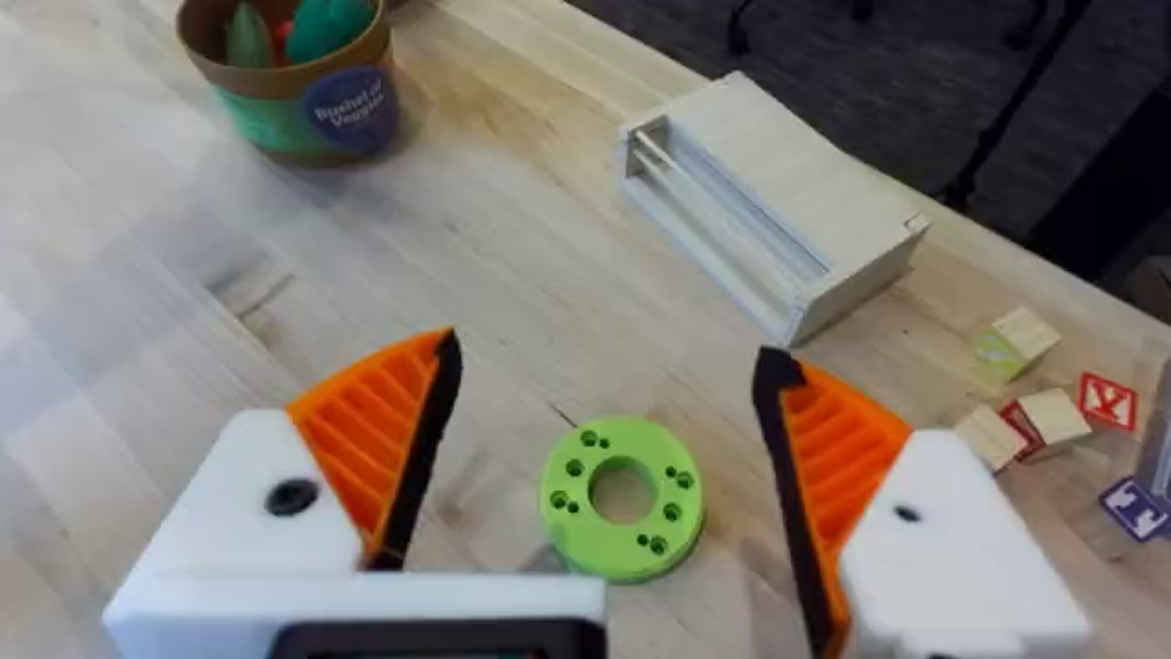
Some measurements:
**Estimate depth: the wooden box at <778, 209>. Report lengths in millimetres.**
424 millimetres

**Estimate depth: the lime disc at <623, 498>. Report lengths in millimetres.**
374 millimetres

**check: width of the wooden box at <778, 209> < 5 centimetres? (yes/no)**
no

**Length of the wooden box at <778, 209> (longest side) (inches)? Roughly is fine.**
8 inches

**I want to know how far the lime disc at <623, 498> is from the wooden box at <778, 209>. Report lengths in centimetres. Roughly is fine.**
20 centimetres

